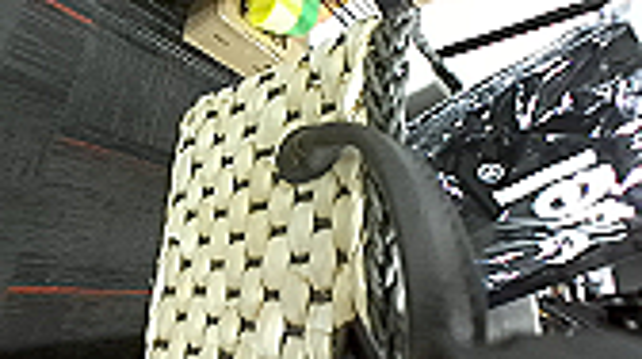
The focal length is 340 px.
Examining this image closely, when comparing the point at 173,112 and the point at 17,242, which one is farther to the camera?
the point at 173,112

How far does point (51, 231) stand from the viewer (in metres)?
0.736

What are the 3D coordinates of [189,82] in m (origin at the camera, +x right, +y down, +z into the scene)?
(-0.389, -0.327, 1.044)

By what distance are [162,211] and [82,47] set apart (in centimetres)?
44.3

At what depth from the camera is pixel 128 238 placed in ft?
2.831

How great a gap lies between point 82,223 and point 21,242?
0.375 feet

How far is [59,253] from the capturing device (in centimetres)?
74.4

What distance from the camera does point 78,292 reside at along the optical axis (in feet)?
2.518

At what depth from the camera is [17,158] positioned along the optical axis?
0.702 meters

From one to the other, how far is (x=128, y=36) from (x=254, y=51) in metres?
0.365

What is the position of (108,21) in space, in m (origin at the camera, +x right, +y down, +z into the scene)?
(-0.531, -0.430, 0.870)

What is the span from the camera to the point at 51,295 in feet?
2.385

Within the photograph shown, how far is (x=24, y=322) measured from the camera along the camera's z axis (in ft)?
2.260

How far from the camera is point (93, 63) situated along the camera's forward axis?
2.737 ft

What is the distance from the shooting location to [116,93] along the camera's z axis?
2.859 ft

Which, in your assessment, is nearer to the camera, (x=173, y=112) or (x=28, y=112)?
(x=28, y=112)

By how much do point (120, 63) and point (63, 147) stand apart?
26.8cm

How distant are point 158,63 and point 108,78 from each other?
6.06 inches

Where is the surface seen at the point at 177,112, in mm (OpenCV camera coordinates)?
(-406, -224, 999)

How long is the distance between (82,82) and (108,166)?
20.6 cm
